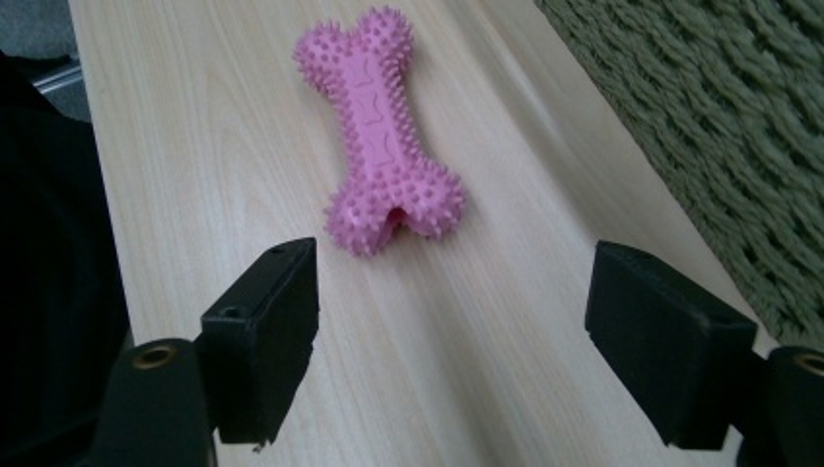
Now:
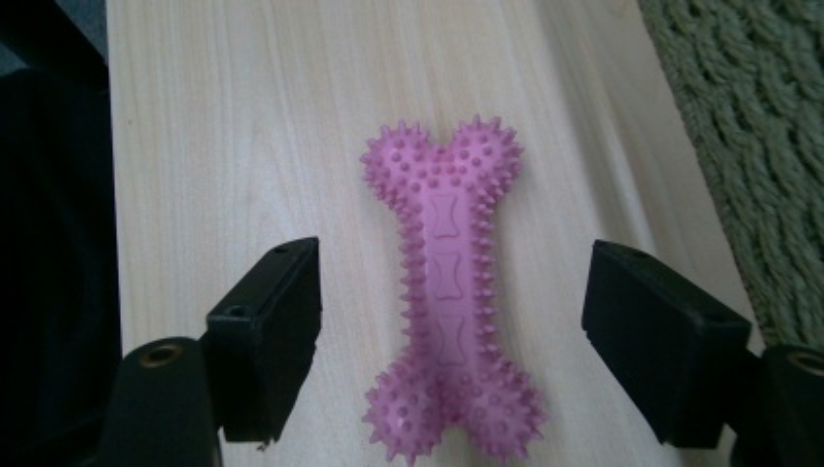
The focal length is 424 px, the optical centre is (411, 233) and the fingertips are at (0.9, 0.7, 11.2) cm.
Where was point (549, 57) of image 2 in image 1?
out of view
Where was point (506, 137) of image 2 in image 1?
[395, 13]
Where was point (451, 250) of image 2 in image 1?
[369, 91]
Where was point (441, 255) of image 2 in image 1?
[362, 96]
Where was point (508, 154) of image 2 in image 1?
[399, 25]
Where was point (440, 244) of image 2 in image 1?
[360, 89]
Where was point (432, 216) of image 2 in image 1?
[350, 74]
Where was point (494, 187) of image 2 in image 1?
[395, 50]
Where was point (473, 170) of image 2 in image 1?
[375, 38]
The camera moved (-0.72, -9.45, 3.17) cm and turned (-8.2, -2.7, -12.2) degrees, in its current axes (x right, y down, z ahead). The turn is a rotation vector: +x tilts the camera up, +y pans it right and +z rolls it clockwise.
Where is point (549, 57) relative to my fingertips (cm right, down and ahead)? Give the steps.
In image 1: out of view, so can't triangulate
Depth ≈ 18.3 cm
Right of the camera = (x - centre x) · depth / focal length = (549 - 411) · 18.3 / 424 = 6.0 cm
Down from the camera = (y - centre y) · depth / focal length = (57 - 233) · 18.3 / 424 = -7.6 cm
Offset = (right, down, depth) - fingertips = (6.0, -7.6, 18.3) - (0.9, 0.7, 11.2) = (5.1, -8.3, 7.1) cm
Would the fingertips close on that exact spot? no
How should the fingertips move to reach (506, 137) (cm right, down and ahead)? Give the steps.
In image 1: (395, 13)
Lens distortion: small
With the camera's turn undone = (395, 13) rotated by (8.2, 2.7, 12.2) degrees = (472, -67)
Parallax in y = -67 - 137 = -204 px
Pixels from centre = -67 - 233 = -300 px
Depth = (focal length · move down - pixels from centre · move ahead) / parallax = (424 · (-9.45) - (-300) · 3.17) / (-204) = (-4006.8 - (-951)) / (-204) = -3055.8 / (-204) = 15.0 cm
Right of the camera = (x - centre x) · depth / focal length = (506 - 411) · 15.0 / 424 = 3.4 cm
Down from the camera = (y - centre y) · depth / focal length = (137 - 233) · 15.0 / 424 = -3.4 cm
Offset = (right, down, depth) - fingertips = (3.4, -3.4, 15.0) - (0.9, 0.7, 11.2) = (2.5, -4.1, 3.8) cm
Would the fingertips close on that exact spot? no
